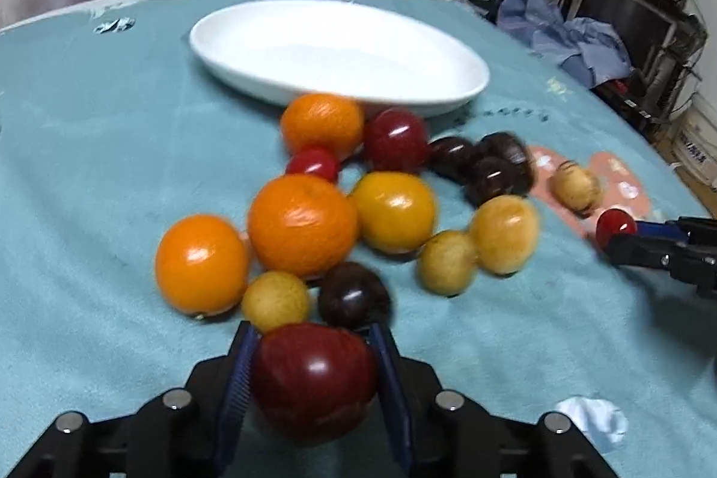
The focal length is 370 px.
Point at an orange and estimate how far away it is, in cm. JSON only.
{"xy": [303, 226], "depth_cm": 13.9}
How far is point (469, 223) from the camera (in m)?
0.188
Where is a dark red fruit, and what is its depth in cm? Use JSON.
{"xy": [313, 376], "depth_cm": 8.9}
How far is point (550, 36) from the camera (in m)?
0.844
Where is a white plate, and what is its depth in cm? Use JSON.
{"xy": [276, 50], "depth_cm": 30.6}
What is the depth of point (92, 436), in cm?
6.3
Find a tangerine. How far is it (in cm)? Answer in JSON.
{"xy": [327, 121], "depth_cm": 18.4}
